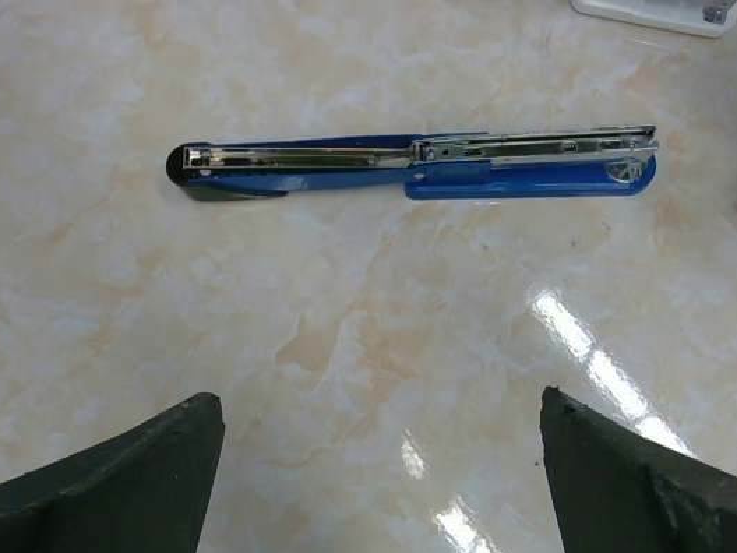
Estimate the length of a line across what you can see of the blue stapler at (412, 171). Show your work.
Physical span ≈ 3.7 cm
Endpoints: (411, 134), (414, 198)
Span in pixels = √((414 − 411)² + (198 − 134)²) = 64 px
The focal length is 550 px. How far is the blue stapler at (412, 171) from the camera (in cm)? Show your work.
Distance = focal length × physical span / span in pixels = 550 × 3.7 / 64 = 31.8 cm
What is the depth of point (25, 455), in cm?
30.5
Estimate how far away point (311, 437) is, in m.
0.307
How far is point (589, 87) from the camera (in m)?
0.348
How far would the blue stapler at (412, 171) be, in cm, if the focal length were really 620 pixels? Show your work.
Distance = focal length × physical span / span in pixels = 620 × 3.7 / 64 = 35.8 cm
